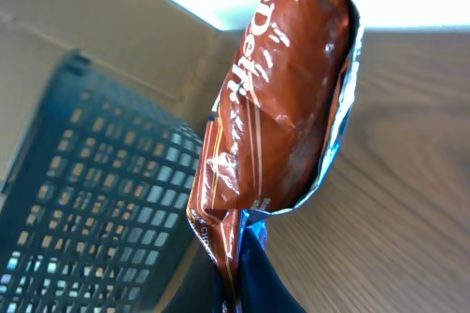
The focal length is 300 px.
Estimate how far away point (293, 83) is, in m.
0.07
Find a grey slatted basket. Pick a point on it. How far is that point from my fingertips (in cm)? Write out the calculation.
Where the fingertips would meet: pixel (221, 254), depth ≈ 9.5 cm
Grey slatted basket: pixel (87, 244), depth ≈ 42.8 cm
Forward = object depth - fingertip depth = 42.8 - 9.5 = 33.3 cm
Right of the fingertips ≈ -19.1 cm
Down from the fingertips ≈ 10.8 cm
Straight-line distance = sqrt(forward^2 + right^2 + down^2) = sqrt(33.3^2 + (-19.1)^2 + 10.8^2) = 39.9 cm
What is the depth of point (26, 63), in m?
0.73
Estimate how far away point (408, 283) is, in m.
0.22
